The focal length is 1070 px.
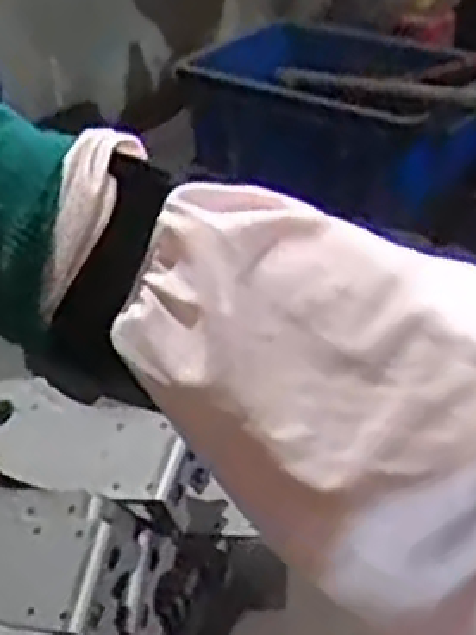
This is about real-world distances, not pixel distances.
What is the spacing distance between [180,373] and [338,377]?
1.61 inches

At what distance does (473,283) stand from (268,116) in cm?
89.2

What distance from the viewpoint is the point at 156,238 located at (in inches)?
11.15

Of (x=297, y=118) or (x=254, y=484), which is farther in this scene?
(x=297, y=118)

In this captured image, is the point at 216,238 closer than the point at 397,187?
Yes

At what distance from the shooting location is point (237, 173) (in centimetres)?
122.4

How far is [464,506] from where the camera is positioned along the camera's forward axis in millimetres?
269

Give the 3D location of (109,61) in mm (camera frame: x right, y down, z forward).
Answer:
(-205, -401, 1744)

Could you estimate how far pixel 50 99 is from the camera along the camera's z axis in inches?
67.89

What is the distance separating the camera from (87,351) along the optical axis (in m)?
0.292

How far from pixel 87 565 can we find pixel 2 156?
31.0 cm

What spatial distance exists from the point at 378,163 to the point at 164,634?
2.062ft

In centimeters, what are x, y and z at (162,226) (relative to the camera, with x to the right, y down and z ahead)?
(-2.0, -2.3, 28.2)

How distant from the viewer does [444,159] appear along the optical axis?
1060 mm

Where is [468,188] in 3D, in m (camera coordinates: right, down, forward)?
(0.222, -0.122, 1.063)

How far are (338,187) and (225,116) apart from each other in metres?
0.147

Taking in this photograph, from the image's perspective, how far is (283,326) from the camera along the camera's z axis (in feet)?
0.914

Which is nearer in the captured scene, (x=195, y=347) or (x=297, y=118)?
(x=195, y=347)

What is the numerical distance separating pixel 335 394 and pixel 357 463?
0.74 inches

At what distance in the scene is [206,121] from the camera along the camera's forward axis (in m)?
1.210

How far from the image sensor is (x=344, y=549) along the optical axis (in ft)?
0.926
